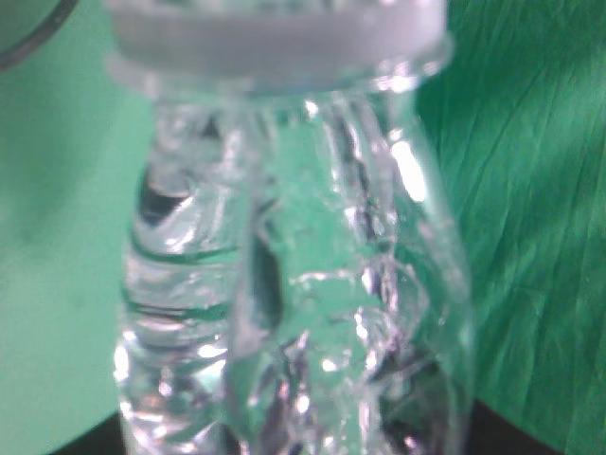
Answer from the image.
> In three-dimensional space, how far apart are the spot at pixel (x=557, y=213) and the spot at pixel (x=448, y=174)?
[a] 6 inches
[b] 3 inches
b
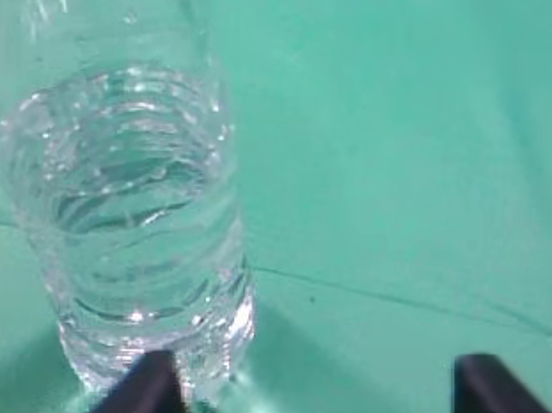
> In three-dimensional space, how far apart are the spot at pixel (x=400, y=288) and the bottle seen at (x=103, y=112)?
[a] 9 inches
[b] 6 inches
b
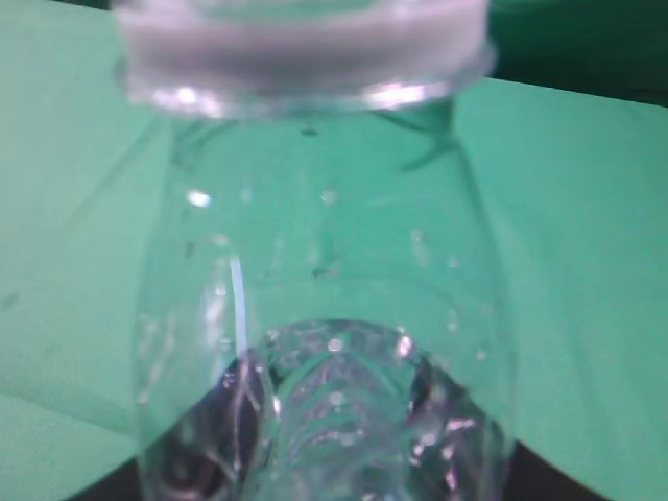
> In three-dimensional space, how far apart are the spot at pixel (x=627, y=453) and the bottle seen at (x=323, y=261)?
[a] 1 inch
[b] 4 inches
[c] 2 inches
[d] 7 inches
d
